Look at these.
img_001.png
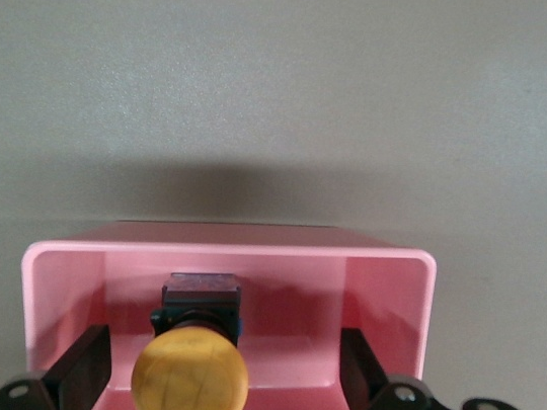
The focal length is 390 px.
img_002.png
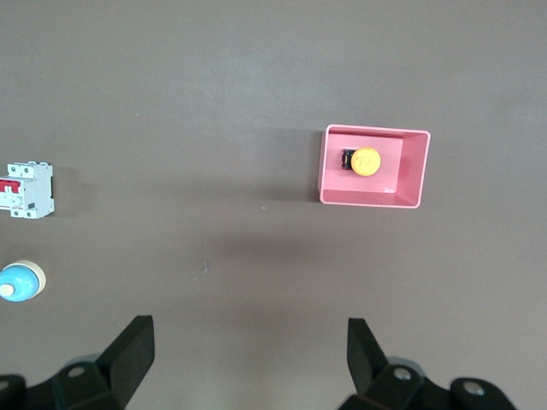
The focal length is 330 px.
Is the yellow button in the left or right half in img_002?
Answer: right
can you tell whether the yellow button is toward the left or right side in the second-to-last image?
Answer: left
